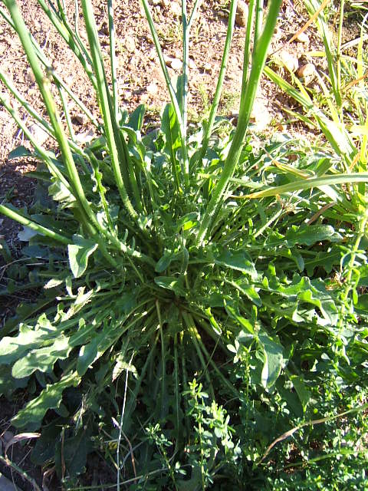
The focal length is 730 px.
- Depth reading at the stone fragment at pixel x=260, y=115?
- 906mm
